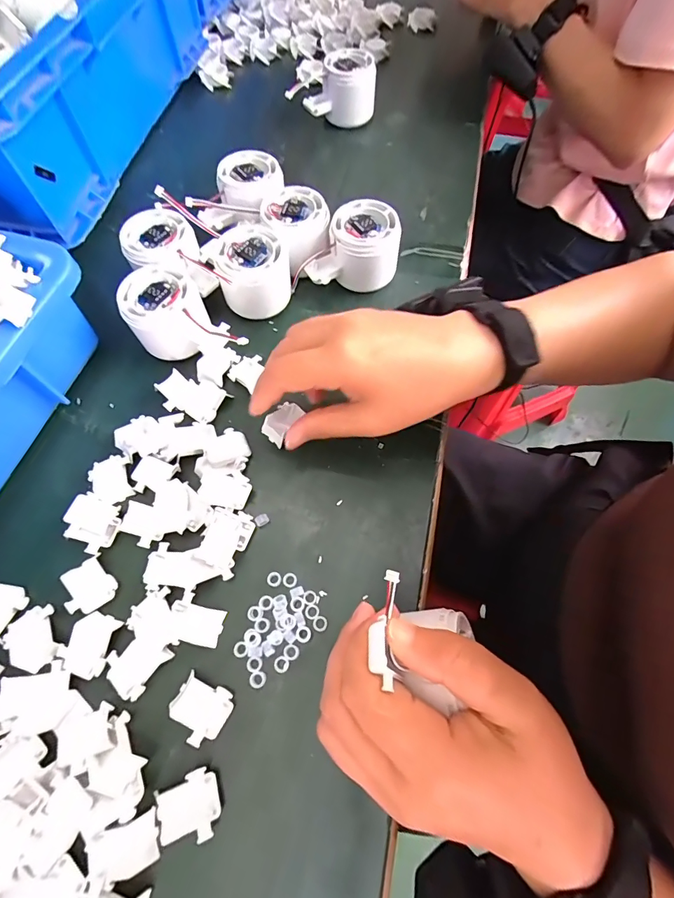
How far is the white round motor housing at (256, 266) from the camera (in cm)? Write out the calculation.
Edge pixels: (251, 223), (251, 320)
Physical span ~ 8.2 cm
Apparent span = 320 - 223 = 97 px
Focal length ~ 400 px
Depth = focal length * physical span / apparent span = 400 * 8.2 / 97 = 33.8 cm
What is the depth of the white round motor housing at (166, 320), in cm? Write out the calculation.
Edge pixels: (118, 313), (207, 313)
Physical span ~ 7.0 cm
Apparent span = 207 - 118 = 89 px
Depth = focal length * physical span / apparent span = 400 * 7.0 / 89 = 31.5 cm
